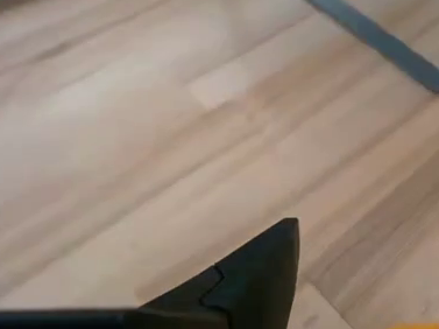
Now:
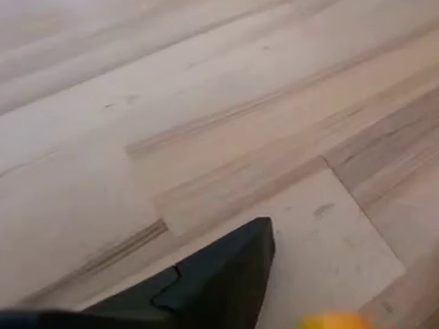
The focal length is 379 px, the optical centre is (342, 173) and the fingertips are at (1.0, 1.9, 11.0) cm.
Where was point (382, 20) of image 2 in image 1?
[340, 136]
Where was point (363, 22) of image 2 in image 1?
[324, 141]
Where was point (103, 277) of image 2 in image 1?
out of view
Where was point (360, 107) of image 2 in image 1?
[328, 223]
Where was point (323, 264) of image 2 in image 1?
out of view
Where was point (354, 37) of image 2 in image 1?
[318, 157]
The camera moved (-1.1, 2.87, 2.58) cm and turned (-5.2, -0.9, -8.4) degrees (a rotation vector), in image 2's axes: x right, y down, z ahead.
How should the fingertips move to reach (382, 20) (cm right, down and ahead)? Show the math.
Match in image 1: (340, 136)
Lens distortion: small
With the camera's turn undone = (340, 136) rotated by (5.2, 0.9, 8.4) degrees = (354, 102)
Parallax in y = 102 - 20 = 82 px
Pixels from centre = 102 - 173 = -71 px
Depth = (focal length * move down - pixels from centre * move ahead) / parallax = (379 * 2.87 - (-71) * 2.58) / 82 = (1087.73 - (-183.18)) / 82 = 1270.91 / 82 = 15.5 cm
Right of the camera = (x - centre x) * depth / focal length = (382 - 342) * 15.5 / 379 = 1.6 cm
Down from the camera = (y - centre y) * depth / focal length = (20 - 173) * 15.5 / 379 = -6.3 cm
Offset = (right, down, depth) - fingertips = (1.6, -6.3, 15.5) - (1.0, 1.9, 11.0) = (0.6, -8.2, 4.5) cm
Between the fingers? no
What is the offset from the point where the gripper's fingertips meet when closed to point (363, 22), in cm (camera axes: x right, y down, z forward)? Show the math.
Match in image 1: (324, 141)
Lens distortion: small
With the camera's turn undone = (324, 141) rotated by (5.2, 0.9, 8.4) degrees = (337, 104)
Parallax in y = 104 - 22 = 82 px
Pixels from centre = 104 - 173 = -69 px
Depth = (focal length * move down - pixels from centre * move ahead) / parallax = (379 * 2.87 - (-69) * 2.58) / 82 = (1087.73 - (-178.02)) / 82 = 1265.75 / 82 = 15.4 cm
Right of the camera = (x - centre x) * depth / focal length = (363 - 342) * 15.4 / 379 = 0.9 cm
Down from the camera = (y - centre y) * depth / focal length = (22 - 173) * 15.4 / 379 = -6.1 cm
Offset = (right, down, depth) - fingertips = (0.9, -6.1, 15.4) - (1.0, 1.9, 11.0) = (-0.1, -8.0, 4.4) cm
Between the fingers? no
